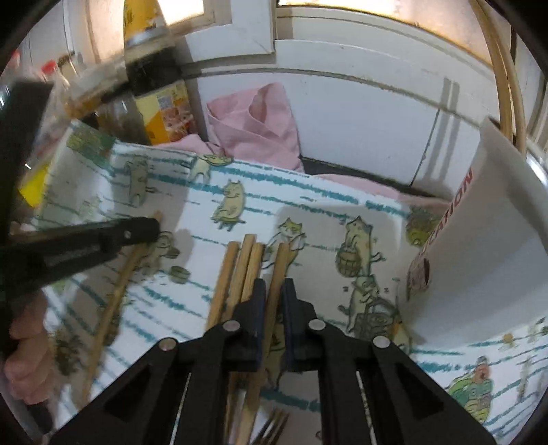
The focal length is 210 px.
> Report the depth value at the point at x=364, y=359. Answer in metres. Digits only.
0.062
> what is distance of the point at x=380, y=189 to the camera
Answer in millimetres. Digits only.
172
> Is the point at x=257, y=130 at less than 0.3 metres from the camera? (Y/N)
Y
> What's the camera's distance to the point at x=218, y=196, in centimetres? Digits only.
17.5
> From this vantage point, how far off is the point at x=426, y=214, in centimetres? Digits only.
15.1
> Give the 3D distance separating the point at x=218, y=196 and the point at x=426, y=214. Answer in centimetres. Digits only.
18.6
